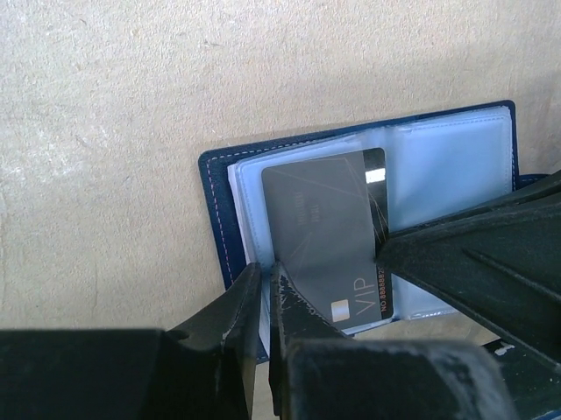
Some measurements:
The object referred to as the grey credit card is roughly 8 cm long.
The grey credit card has a width of 5 cm.
